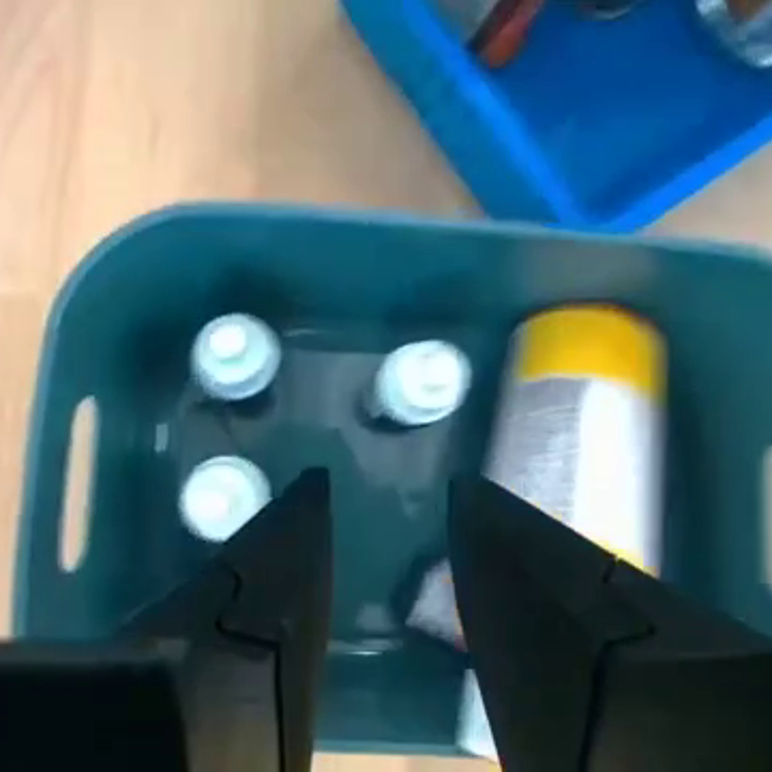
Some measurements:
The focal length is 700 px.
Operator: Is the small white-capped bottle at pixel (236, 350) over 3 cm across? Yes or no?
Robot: No
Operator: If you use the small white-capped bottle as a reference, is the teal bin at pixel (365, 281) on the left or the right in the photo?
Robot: right
